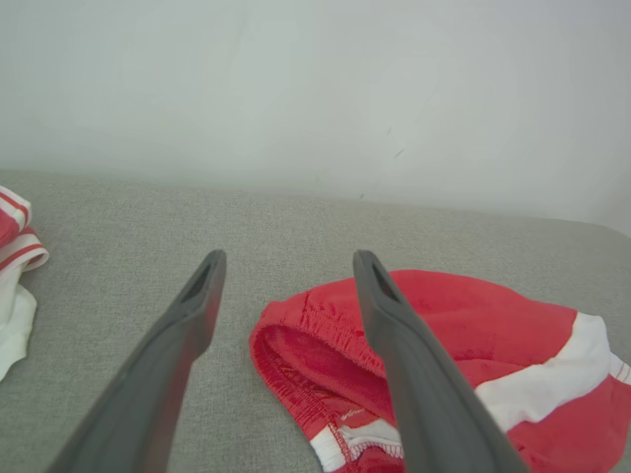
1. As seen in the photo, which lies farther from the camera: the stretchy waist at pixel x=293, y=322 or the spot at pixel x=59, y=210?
the spot at pixel x=59, y=210
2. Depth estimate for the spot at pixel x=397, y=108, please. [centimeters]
45.8 centimeters
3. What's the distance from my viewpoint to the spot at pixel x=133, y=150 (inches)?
16.4 inches
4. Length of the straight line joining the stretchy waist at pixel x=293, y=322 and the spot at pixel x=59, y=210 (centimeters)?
22.8 centimeters
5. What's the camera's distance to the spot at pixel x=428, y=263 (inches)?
12.7 inches
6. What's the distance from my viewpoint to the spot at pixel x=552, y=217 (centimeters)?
69.8 centimeters
